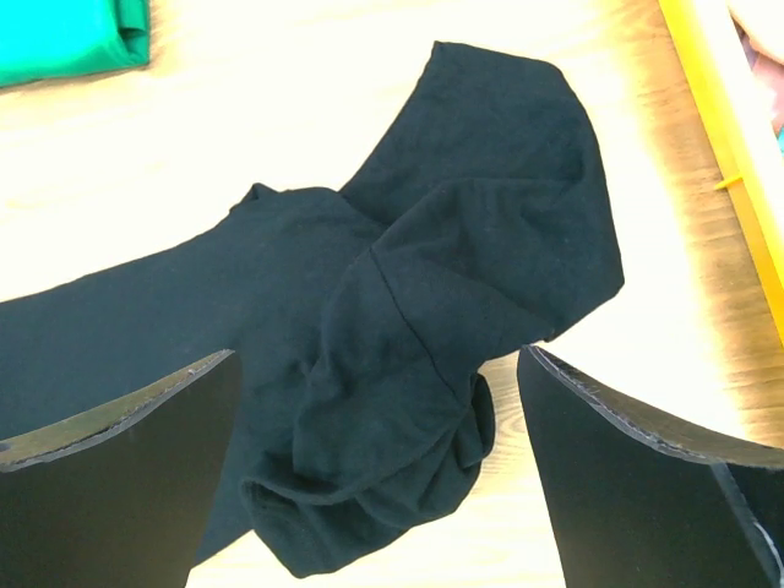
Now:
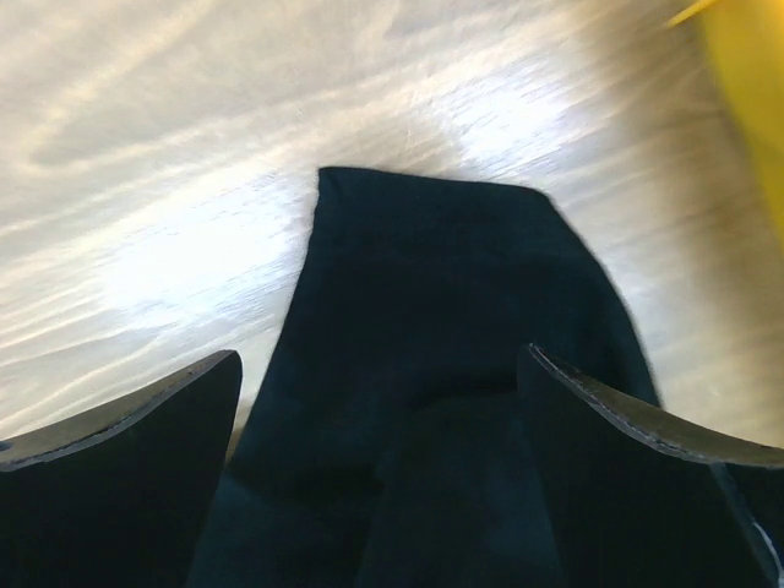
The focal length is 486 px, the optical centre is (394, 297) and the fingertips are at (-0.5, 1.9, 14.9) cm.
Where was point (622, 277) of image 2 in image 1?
[596, 125]
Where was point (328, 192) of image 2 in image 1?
[437, 54]
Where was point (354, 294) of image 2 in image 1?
[437, 109]
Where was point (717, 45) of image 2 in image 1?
out of view
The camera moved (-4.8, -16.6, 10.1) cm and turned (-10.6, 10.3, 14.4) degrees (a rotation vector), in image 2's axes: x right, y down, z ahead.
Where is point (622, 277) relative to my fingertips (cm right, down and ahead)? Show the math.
In image 1: (596, 125)
Lens distortion: small
Corrected for the turn = (596, 125) rotated by (10.6, -10.3, -14.4) degrees = (453, -10)
Disparity in y = -10 - 277 = -287 px
Pixels from centre = -10 - 297 = -307 px
Depth = (focal length * move down - pixels from centre * move ahead) / disparity = (486 * (-16.6) - (-307) * 10.1) / (-287) = (-8067.6 - (-3100.7)) / (-287) = -4966.9 / (-287) = 17.3 cm
Right of the camera = (x - centre x) * depth / focal length = (622 - 394) * 17.3 / 486 = 8.1 cm
Down from the camera = (y - centre y) * depth / focal length = (277 - 297) * 17.3 / 486 = -0.7 cm
From the fingertips = (right, down, depth) - fingertips = (8.1, -0.7, 17.3) - (-0.5, 1.9, 14.9) = (8.6, -2.6, 2.4) cm
Between the fingers? no
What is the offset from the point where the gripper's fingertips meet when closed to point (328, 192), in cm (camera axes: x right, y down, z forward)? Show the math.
In image 1: (437, 54)
Lens distortion: small
Corrected for the turn = (437, 54) rotated by (10.6, -10.3, -14.4) degrees = (267, -67)
Disparity in y = -67 - 192 = -259 px
Pixels from centre = -67 - 297 = -364 px
Depth = (focal length * move down - pixels from centre * move ahead) / disparity = (486 * (-16.6) - (-364) * 10.1) / (-259) = (-8067.6 - (-3676.4)) / (-259) = -4391.2 / (-259) = 17.0 cm
Right of the camera = (x - centre x) * depth / focal length = (328 - 394) * 17.0 / 486 = -2.3 cm
Down from the camera = (y - centre y) * depth / focal length = (192 - 297) * 17.0 / 486 = -3.7 cm
From the fingertips = (right, down, depth) - fingertips = (-2.3, -3.7, 17.0) - (-0.5, 1.9, 14.9) = (-1.8, -5.6, 2.1) cm
Between the fingers? no
